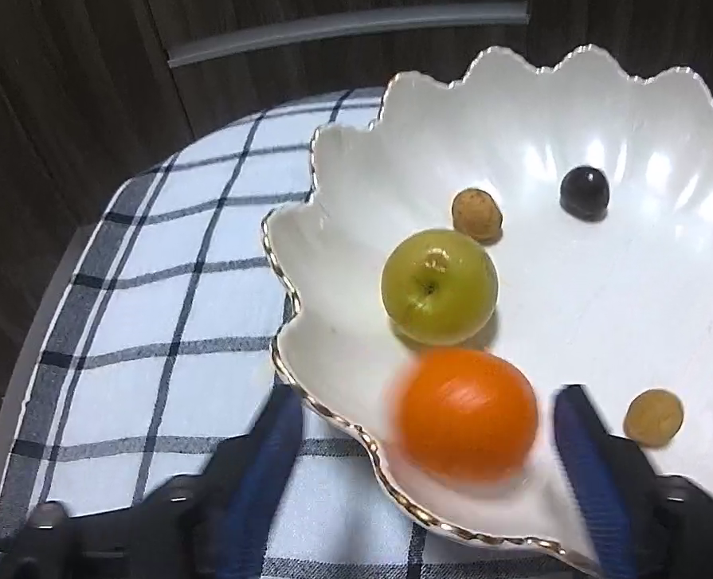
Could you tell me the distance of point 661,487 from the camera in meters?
0.069

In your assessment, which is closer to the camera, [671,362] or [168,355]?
[671,362]

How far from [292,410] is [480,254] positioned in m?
0.107

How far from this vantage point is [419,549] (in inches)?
6.52

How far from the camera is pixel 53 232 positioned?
0.930 meters

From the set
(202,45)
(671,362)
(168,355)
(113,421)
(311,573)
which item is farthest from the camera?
(202,45)

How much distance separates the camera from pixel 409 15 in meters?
0.656

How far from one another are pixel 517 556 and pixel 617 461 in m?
0.102

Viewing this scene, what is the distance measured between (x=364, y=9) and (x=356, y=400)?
2.202 ft

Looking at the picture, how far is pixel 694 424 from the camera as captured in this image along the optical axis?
6.44 inches

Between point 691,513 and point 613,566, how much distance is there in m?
0.016

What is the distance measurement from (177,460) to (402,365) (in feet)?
0.364

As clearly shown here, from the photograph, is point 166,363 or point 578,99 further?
point 578,99

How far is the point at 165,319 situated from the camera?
25.5 centimetres

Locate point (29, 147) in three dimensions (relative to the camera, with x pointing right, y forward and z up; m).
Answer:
(-0.695, 0.826, 0.278)

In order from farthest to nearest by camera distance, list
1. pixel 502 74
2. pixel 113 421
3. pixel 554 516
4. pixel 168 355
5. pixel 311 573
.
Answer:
pixel 502 74
pixel 168 355
pixel 113 421
pixel 311 573
pixel 554 516

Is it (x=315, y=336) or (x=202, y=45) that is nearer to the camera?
(x=315, y=336)

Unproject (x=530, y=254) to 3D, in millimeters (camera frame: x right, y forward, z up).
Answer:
(88, 238, 18)

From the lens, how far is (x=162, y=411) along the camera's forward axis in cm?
21.9

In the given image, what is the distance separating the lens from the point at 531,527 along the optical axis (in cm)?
12.4

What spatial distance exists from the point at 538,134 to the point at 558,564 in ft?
0.754

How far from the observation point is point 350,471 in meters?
0.191

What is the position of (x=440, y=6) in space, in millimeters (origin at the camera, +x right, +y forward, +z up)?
(115, 643, 426)
